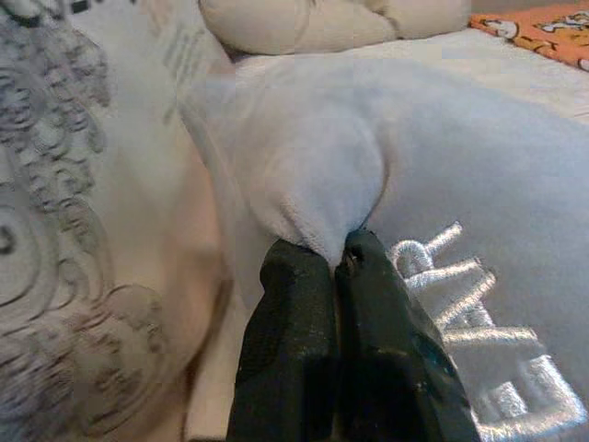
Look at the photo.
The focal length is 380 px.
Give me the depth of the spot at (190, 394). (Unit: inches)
11.5in
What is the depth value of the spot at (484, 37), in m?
1.010m
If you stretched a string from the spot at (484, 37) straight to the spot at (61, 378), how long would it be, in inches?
46.8in
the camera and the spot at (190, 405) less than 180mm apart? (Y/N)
N
